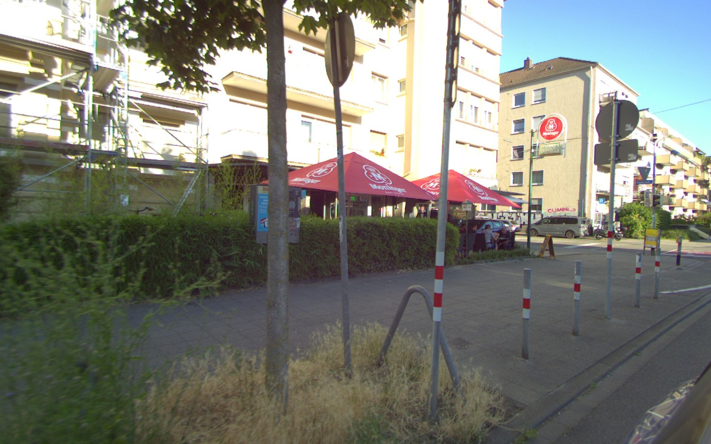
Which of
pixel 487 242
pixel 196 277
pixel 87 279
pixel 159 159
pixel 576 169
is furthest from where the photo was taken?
pixel 576 169

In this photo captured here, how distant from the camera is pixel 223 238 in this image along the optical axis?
21.4ft

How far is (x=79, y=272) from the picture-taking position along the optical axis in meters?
5.24

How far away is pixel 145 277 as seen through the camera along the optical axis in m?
5.88

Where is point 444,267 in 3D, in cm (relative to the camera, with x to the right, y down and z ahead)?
(233, 115, 1033)

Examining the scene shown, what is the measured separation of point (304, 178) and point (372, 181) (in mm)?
1897

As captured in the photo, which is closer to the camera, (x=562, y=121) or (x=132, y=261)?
(x=132, y=261)

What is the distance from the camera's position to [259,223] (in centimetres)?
690

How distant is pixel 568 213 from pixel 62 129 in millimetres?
36538

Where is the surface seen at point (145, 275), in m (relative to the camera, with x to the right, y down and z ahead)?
(-3.20, 0.78, 5.88)

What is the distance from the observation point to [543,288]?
813 centimetres

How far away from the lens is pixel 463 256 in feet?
47.5

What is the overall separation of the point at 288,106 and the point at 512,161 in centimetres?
4442

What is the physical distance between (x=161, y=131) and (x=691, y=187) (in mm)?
81425

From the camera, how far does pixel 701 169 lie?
2557 inches

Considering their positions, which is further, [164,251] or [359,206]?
[359,206]

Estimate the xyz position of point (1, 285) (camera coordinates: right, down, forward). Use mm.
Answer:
(-4323, 750, 4673)

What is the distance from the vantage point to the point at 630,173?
44.0 meters

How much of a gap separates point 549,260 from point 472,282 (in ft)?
20.0

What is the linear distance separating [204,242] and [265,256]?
44.7 inches

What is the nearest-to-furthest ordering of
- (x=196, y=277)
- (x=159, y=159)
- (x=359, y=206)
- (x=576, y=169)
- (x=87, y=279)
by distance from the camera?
(x=87, y=279) < (x=196, y=277) < (x=159, y=159) < (x=359, y=206) < (x=576, y=169)

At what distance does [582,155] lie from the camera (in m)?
37.8

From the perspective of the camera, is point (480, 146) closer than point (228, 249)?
No
